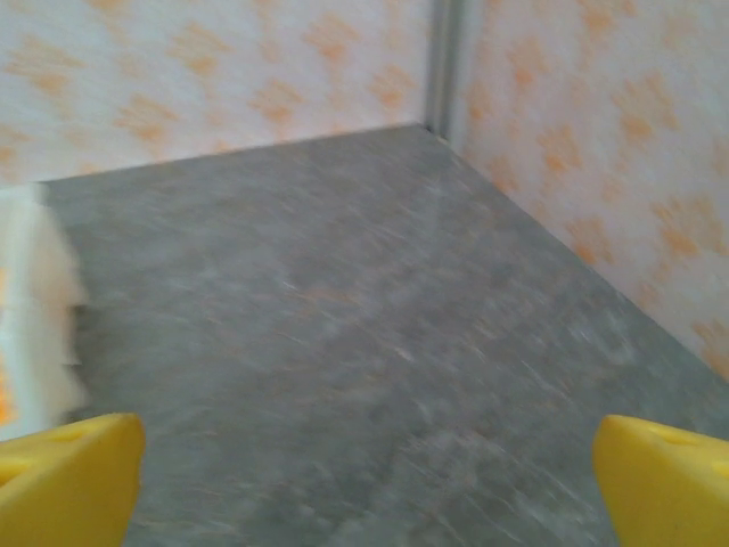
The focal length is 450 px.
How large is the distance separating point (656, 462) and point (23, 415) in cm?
22.6

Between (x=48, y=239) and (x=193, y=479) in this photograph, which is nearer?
(x=193, y=479)

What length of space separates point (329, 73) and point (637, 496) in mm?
521

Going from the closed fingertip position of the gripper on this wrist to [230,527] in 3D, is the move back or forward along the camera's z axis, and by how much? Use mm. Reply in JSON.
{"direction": "forward", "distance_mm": 105}

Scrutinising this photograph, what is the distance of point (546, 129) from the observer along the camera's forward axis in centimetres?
42.9

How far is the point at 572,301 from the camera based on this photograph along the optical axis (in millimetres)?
311

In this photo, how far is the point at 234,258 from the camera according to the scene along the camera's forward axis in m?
0.349

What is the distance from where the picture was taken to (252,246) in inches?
14.20

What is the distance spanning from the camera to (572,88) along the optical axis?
385 mm

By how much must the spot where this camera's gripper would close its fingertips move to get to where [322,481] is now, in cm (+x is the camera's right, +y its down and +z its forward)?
(-2.3, 6.7, 12.2)

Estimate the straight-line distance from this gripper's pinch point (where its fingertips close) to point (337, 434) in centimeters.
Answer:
15.0

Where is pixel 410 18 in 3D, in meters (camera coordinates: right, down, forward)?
(0.048, -0.290, 0.512)

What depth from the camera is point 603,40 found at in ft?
1.135

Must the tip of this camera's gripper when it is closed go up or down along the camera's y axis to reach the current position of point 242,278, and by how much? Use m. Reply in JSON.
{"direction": "up", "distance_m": 0.029}

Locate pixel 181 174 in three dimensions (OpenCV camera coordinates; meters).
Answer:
(-0.193, -0.097, 0.455)

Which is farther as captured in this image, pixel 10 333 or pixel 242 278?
pixel 242 278

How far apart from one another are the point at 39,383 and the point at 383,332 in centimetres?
18.2

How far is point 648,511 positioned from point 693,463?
14 mm

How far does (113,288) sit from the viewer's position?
32.2cm

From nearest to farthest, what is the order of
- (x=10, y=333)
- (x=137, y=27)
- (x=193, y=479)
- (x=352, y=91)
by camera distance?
(x=10, y=333) < (x=193, y=479) < (x=137, y=27) < (x=352, y=91)

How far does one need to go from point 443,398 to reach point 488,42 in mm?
400

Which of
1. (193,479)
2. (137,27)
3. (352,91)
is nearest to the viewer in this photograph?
(193,479)

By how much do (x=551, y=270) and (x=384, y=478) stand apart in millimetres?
205

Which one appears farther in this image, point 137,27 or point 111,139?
point 111,139

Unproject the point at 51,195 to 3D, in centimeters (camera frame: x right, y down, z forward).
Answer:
(-30.5, -7.2, 42.4)

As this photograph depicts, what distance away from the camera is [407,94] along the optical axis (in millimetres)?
565

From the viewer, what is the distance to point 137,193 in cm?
42.6
